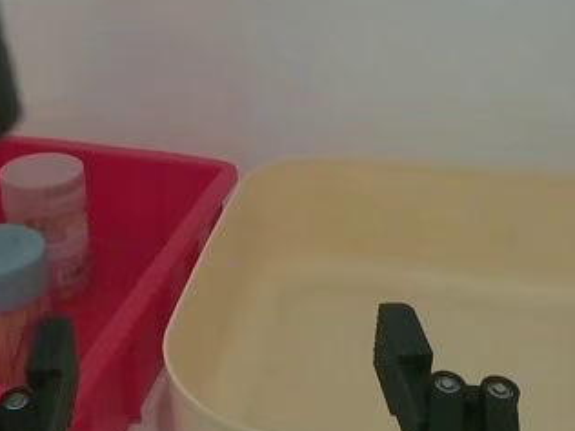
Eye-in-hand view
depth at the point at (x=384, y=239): 473 mm.
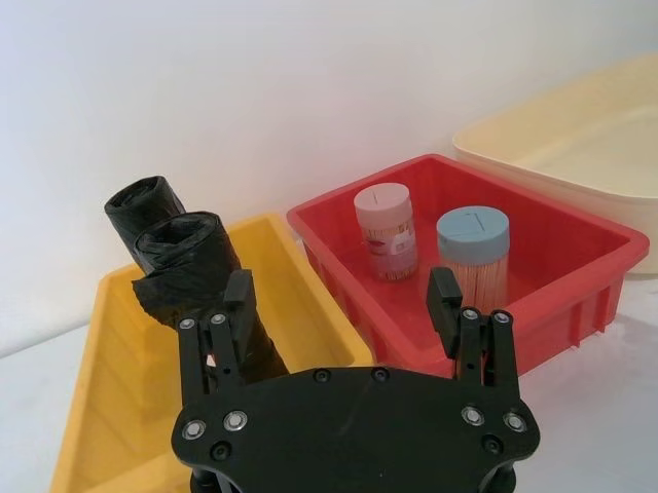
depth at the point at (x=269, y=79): 438 mm.
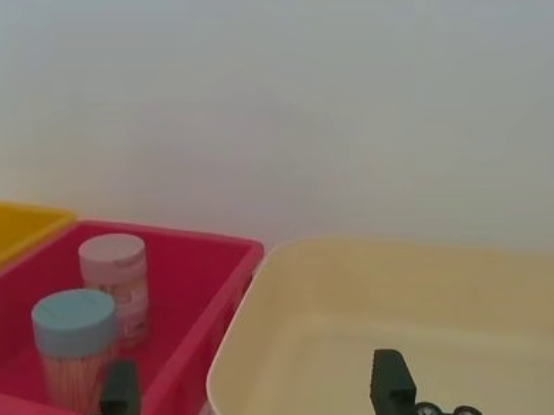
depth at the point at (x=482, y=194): 479 mm.
